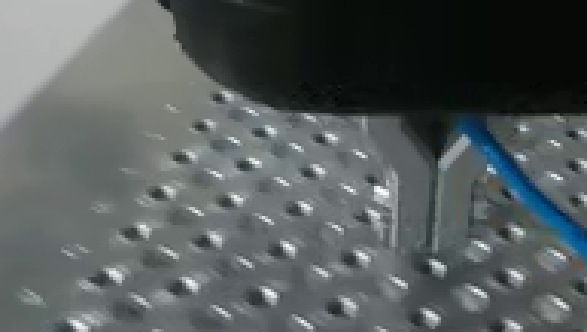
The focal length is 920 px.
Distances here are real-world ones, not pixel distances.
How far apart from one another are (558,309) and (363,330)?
50mm

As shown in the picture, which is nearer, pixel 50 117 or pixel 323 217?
pixel 323 217

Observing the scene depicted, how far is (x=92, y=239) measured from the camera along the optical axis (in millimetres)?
252

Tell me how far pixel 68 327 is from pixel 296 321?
0.053 m

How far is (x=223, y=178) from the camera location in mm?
276

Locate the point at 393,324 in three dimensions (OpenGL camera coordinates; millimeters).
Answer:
(24, -38, -220)

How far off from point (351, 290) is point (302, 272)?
15mm

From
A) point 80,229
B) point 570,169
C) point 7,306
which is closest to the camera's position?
point 7,306

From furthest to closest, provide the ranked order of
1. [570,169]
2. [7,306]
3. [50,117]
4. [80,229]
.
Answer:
1. [50,117]
2. [570,169]
3. [80,229]
4. [7,306]

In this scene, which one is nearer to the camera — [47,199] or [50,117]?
[47,199]

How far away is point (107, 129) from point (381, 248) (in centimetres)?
10.5

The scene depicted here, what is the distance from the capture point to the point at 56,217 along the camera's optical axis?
10.24 inches

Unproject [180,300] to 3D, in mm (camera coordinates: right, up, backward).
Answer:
(-28, -33, -230)

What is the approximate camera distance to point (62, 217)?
10.24 inches

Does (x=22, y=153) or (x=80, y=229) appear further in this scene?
(x=22, y=153)

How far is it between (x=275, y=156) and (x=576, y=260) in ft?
0.317

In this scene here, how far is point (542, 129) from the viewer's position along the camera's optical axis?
299 millimetres

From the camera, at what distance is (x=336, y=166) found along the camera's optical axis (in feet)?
0.922

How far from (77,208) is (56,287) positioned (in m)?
0.035

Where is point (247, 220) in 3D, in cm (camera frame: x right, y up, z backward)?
(-1.3, -1.5, -25.9)

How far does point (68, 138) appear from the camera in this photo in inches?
11.69

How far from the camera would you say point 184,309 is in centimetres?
22.7

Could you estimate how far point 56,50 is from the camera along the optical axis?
1.386 m
